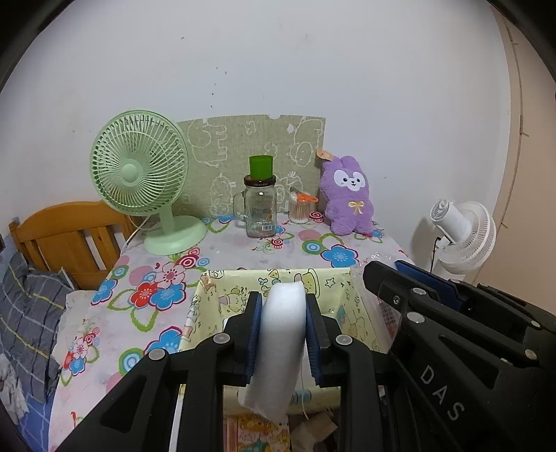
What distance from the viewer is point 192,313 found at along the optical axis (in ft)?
0.652

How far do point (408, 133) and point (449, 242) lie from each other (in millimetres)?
408

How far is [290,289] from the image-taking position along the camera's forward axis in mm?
111

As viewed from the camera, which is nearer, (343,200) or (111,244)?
(343,200)

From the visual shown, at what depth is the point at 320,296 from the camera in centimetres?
27.5

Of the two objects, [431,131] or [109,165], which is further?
[431,131]

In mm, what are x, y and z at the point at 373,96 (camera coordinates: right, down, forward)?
(272, -426, 472)

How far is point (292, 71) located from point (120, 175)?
1.545 feet

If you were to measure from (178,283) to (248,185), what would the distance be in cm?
24.8

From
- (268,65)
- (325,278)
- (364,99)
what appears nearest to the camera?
(325,278)

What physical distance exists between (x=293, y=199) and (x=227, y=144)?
0.232m

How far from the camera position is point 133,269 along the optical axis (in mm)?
395

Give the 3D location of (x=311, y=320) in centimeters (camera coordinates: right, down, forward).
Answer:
(1.5, 3.6, 9.4)

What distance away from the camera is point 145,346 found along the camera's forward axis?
0.248 meters

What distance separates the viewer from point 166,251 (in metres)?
0.445

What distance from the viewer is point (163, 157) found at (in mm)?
310

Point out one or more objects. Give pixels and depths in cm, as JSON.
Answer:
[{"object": "white foam sponge", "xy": [278, 351], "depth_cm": 8.9}, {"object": "floral tablecloth", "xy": [146, 292], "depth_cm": 34.3}, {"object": "yellow cartoon-print fabric box", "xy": [222, 299], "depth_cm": 27.3}, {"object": "purple plush rabbit", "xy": [348, 198], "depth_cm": 50.4}, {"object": "green desk fan", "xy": [146, 181], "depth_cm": 31.6}]

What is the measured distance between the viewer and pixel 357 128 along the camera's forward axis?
1.724 ft
